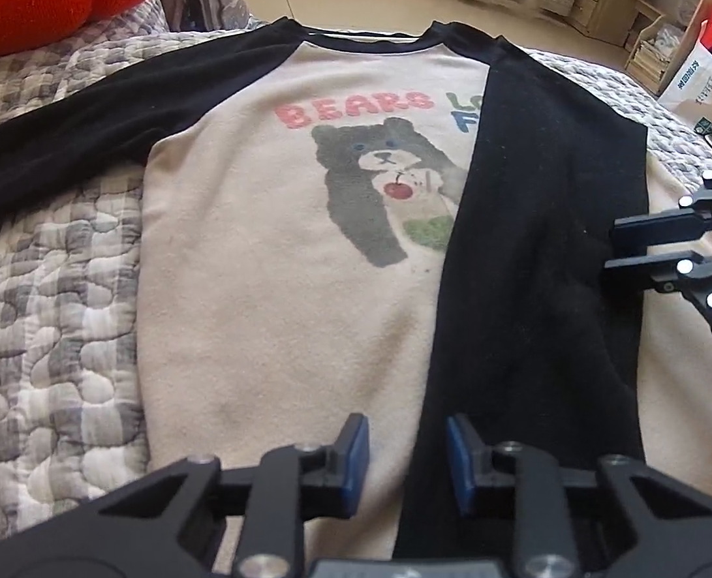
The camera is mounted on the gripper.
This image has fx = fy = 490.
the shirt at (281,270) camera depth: 0.211 m
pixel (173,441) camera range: 0.150 m
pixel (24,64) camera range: 0.341 m
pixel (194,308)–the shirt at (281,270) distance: 0.042 m
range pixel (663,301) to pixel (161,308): 0.251 m
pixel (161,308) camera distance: 0.184 m
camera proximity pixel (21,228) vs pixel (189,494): pixel (189,494)
